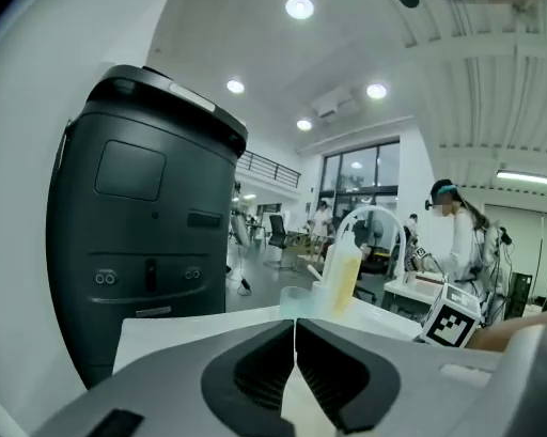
Prompt: How much deeper does the spot at (214, 289) sit in the image than the spot at (402, 274)?
Response: 158 millimetres

Prompt: Relative to the spot at (327, 292), how far back does the spot at (254, 102) sit?
Response: 4438 millimetres

Prompt: ok so the spot at (197, 178) and the spot at (387, 141), which one is further away from the camera in this shot
Response: the spot at (387, 141)

